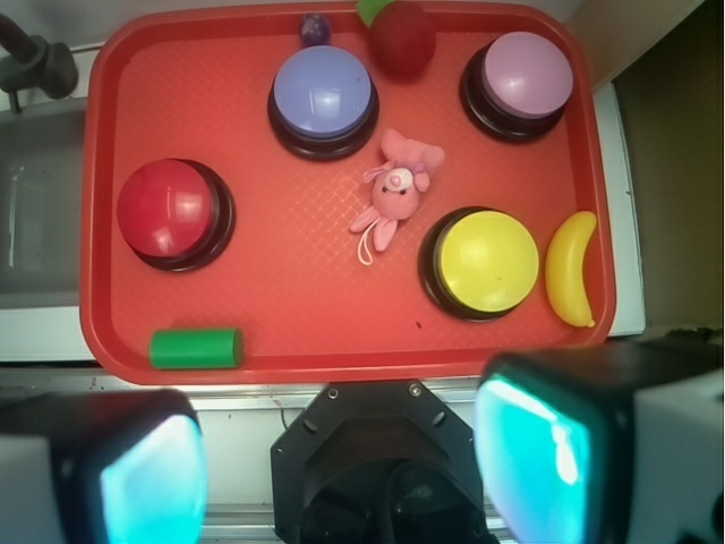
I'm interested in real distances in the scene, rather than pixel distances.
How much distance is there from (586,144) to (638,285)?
0.123m

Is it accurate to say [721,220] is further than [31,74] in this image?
No

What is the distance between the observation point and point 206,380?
0.268 meters

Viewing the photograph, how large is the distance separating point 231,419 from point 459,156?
0.270m

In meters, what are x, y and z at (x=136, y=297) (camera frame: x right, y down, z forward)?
(-0.161, 0.016, 0.284)

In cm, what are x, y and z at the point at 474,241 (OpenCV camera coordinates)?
(9.0, -2.5, 25.9)

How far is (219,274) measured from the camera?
28.6 cm

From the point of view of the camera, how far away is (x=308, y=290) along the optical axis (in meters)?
0.285

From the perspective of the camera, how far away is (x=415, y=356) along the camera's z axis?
278 millimetres

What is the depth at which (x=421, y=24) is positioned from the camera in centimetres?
26.5

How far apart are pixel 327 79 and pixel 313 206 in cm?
9.1

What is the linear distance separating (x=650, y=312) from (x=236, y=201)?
34.8 centimetres

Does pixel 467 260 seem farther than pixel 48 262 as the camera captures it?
No

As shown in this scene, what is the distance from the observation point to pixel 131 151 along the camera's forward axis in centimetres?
29.2

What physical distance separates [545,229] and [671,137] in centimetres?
11.7

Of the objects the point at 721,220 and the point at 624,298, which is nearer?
the point at 721,220

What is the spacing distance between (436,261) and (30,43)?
0.361 metres

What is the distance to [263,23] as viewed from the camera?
293 mm

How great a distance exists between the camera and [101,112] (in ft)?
0.923

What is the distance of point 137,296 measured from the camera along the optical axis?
0.284m

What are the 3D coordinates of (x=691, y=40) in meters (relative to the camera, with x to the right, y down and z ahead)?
(0.246, -0.168, 0.223)
